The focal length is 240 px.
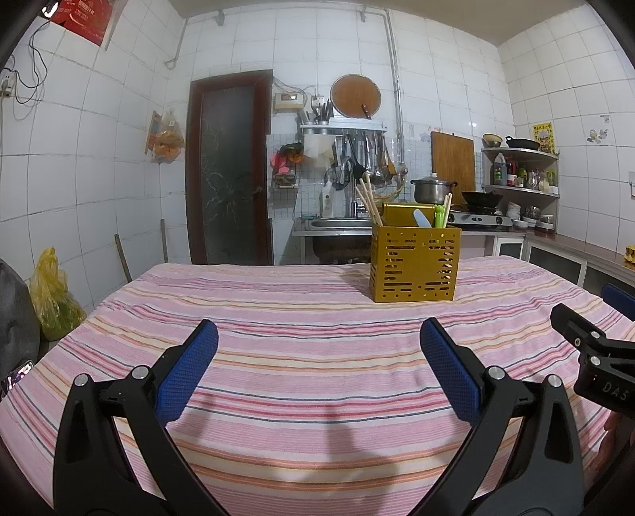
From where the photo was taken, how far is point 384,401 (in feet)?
0.62

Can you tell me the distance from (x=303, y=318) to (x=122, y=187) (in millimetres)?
1494

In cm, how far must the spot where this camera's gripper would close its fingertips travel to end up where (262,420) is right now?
12.3

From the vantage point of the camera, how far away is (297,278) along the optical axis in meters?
0.51

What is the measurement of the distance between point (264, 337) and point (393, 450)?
212 millimetres

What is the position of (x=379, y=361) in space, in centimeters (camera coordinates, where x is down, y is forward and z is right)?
(12.2, 25.0, 6.9)

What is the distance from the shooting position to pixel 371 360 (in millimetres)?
253

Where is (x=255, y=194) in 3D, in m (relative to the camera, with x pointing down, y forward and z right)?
(-0.410, 1.647, -0.436)

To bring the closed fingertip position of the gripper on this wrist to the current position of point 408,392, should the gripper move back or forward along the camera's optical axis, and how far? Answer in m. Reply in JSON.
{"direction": "forward", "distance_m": 0.067}

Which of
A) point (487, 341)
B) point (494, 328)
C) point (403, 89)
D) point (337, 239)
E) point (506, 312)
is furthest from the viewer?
point (403, 89)

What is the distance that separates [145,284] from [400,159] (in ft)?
5.56

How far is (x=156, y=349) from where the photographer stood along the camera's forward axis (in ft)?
0.79

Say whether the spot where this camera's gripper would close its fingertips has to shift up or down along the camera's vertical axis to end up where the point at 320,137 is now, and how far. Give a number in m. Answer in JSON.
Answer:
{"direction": "up", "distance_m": 0.769}

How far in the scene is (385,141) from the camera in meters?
1.58

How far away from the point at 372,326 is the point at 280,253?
1.46 meters

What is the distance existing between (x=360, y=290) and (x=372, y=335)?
0.491ft

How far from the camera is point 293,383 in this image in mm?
219

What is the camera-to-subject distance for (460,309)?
344 mm

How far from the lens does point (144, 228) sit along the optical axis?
1395 millimetres

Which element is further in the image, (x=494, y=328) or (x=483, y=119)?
(x=483, y=119)

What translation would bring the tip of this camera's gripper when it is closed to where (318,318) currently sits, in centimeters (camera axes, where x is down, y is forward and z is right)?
(6.1, 21.8, 0.1)

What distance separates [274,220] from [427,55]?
1928mm

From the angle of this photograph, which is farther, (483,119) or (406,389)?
(483,119)

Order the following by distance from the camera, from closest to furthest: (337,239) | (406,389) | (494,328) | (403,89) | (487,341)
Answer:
1. (406,389)
2. (487,341)
3. (494,328)
4. (337,239)
5. (403,89)

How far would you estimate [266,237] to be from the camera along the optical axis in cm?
172.2

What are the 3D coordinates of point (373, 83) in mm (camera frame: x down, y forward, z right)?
(-1255, 1464, 414)

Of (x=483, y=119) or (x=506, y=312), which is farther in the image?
(x=483, y=119)
